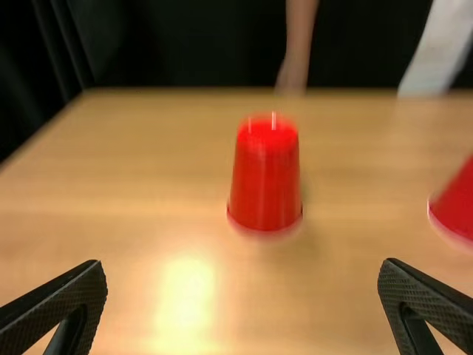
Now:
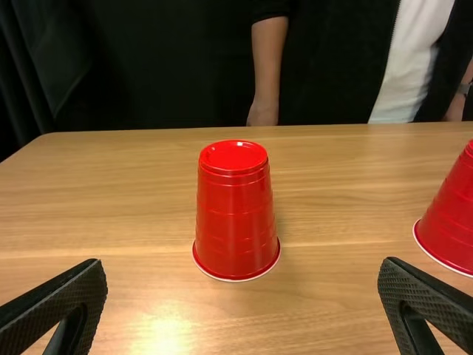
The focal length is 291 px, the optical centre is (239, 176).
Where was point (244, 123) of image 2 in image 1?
[274, 84]
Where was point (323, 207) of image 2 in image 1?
[345, 177]
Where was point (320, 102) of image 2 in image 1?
[353, 68]
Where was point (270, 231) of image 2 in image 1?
[296, 197]
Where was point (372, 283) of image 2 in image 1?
[382, 248]
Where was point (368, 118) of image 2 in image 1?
[398, 85]
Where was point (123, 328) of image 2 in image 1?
[169, 267]
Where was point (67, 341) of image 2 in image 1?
on the gripper
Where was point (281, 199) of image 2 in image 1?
[307, 166]
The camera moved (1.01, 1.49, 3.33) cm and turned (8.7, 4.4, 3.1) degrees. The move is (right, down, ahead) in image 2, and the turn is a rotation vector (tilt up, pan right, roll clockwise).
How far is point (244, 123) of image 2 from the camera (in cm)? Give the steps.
Match in image 1: (274, 84)
Lens distortion: small
With the camera's turn undone = (274, 84) rotated by (-8.7, -4.4, -3.1) degrees = (247, 130)
Parallax in y = 130 - 123 = 7 px, too small to triangulate
Estimated depth ≈ 71.8 cm
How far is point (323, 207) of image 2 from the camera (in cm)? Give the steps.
Match in image 1: (345, 177)
Lens distortion: small
With the camera's turn undone = (345, 177) rotated by (-8.7, -4.4, -3.1) degrees = (322, 216)
Parallax in y = 216 - 207 = 9 px, too small to triangulate
Estimated depth ≈ 37.6 cm
